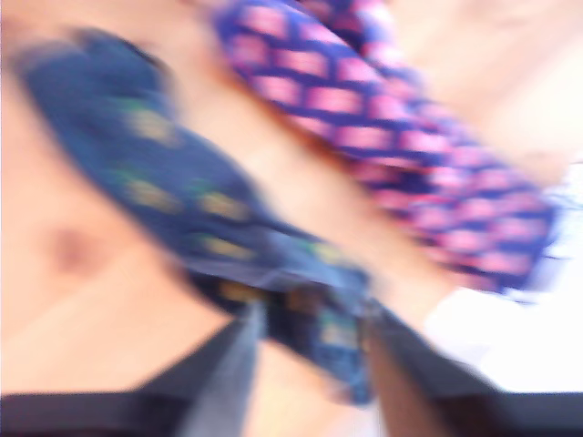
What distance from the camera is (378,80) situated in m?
0.249

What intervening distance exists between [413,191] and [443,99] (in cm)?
8.9

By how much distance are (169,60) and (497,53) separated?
0.261 m

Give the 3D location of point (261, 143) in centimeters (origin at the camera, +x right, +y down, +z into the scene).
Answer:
(-2.5, -5.7, 29.0)

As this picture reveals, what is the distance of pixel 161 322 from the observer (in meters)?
0.266

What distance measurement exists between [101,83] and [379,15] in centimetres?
19.8

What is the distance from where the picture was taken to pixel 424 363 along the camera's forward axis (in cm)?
8.9

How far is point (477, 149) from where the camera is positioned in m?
0.297

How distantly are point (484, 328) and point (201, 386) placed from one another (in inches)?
11.36

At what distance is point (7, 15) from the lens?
25.7 centimetres

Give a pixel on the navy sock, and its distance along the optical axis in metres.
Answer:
[183,201], 0.252 metres

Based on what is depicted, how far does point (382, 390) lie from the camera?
0.105 metres

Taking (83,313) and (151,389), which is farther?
(83,313)

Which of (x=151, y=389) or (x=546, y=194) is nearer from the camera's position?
(x=151, y=389)

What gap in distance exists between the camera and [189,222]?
0.251m

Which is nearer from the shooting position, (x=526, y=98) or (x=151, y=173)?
(x=151, y=173)

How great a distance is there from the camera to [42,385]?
0.814ft

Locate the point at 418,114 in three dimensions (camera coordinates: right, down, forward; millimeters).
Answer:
(79, -72, 270)
